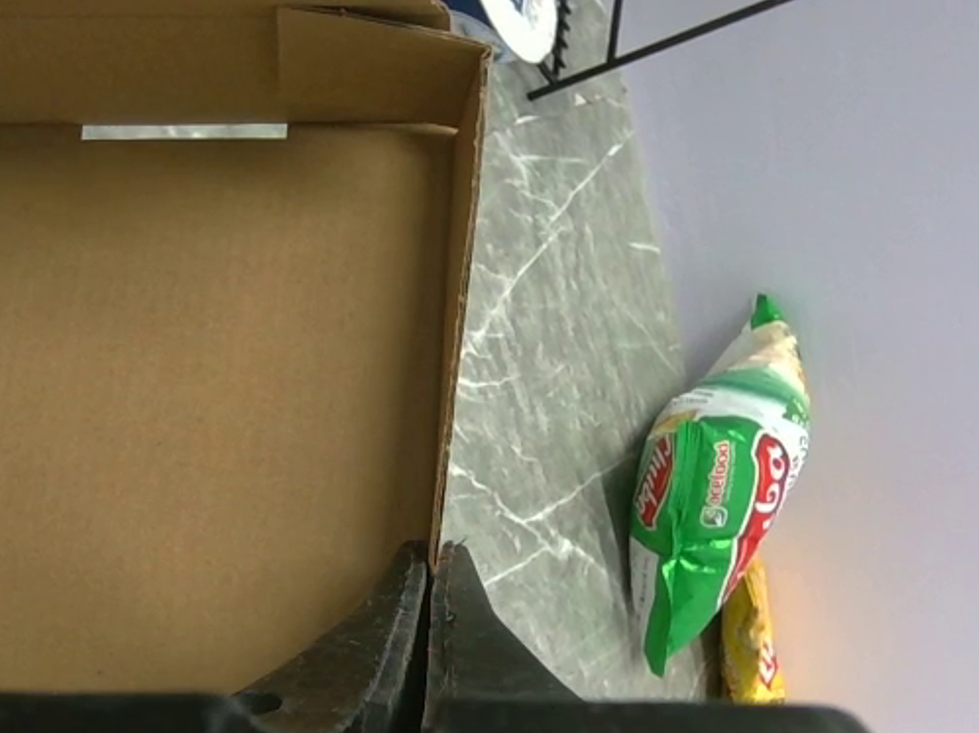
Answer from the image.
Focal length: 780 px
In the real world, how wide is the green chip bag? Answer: 9.2 centimeters.
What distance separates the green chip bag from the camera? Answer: 43.6 centimeters.
